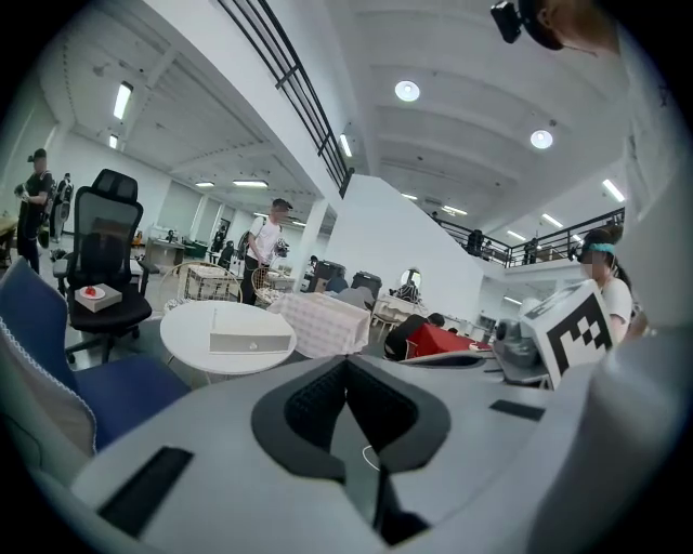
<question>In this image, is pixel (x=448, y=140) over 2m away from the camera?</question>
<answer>Yes.</answer>
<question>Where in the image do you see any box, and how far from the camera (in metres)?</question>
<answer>(x=251, y=342), 0.41m</answer>
